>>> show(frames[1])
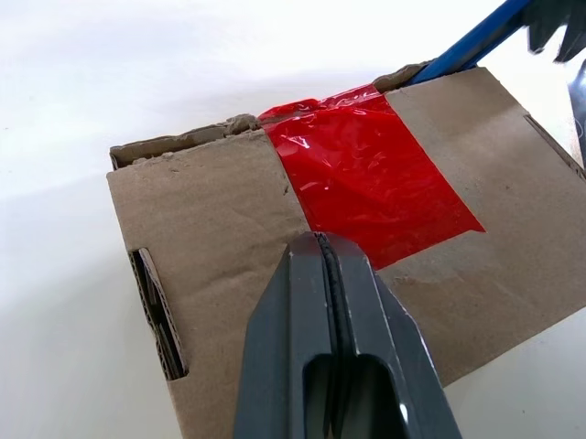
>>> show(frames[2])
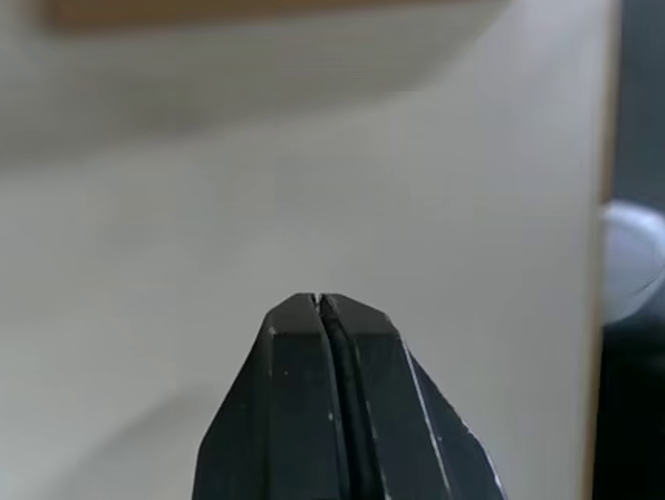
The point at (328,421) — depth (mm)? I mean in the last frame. The depth of the point at (328,421) is 63 millimeters.
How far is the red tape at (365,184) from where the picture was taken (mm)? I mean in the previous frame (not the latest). From where the picture was taken, the red tape at (365,184) is about 120 millimeters away.
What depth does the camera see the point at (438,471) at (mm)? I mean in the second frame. The range from the camera to the point at (438,471) is 61 millimeters.
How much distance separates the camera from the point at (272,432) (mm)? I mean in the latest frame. The point at (272,432) is at a depth of 61 millimeters.
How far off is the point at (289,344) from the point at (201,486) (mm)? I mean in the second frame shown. The direct distance between the point at (201,486) and the point at (289,344) works out to 19 millimeters.
